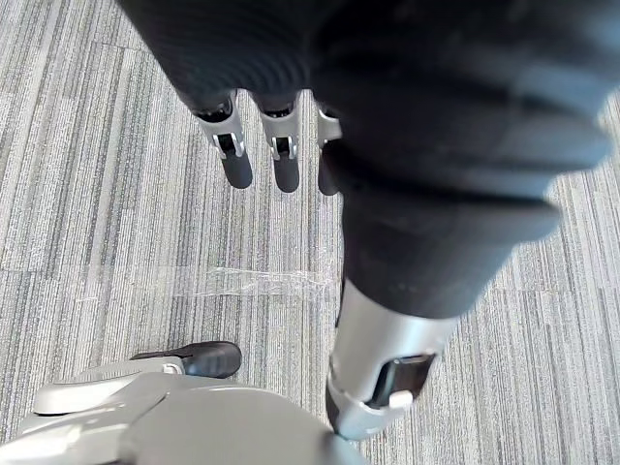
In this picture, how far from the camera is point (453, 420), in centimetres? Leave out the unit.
64.3
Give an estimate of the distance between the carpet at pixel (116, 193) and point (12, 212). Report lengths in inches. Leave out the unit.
6.5
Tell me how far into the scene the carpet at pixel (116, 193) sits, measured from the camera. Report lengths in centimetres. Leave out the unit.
55.5
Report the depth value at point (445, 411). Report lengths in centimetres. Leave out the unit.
64.1
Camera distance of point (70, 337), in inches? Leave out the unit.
19.4
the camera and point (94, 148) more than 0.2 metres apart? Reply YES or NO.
YES.
